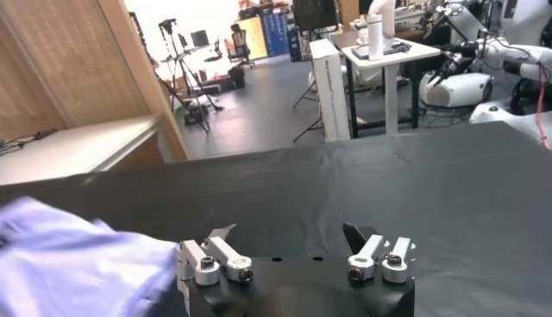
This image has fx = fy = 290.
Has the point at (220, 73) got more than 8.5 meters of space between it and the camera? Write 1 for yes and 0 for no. 0
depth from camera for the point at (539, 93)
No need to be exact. About 1.6 meters.
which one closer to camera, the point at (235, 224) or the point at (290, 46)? It looks like the point at (235, 224) is nearer.
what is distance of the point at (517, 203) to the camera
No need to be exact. 0.4 meters.
